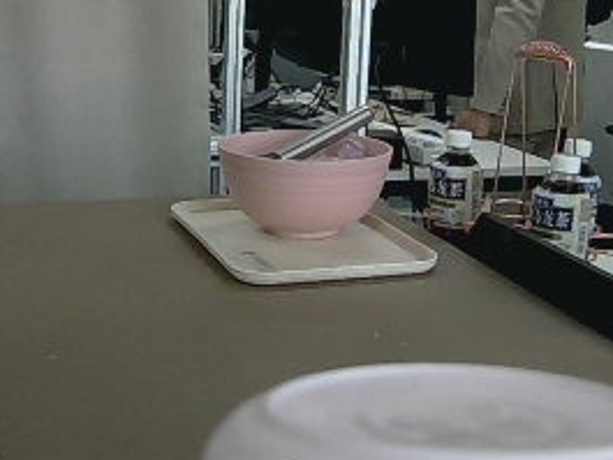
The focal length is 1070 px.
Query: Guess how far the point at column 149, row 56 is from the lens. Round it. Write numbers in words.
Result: six feet
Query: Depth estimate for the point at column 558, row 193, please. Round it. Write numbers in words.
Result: four feet
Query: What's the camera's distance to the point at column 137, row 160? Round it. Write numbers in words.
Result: six feet
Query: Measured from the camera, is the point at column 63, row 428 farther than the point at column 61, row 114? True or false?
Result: false
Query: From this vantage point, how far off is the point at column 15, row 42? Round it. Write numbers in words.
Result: six feet
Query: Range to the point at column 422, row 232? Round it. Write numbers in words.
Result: four feet
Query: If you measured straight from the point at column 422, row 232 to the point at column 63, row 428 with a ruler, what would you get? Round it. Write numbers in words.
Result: two feet
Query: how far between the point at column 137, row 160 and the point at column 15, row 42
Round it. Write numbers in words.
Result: one foot
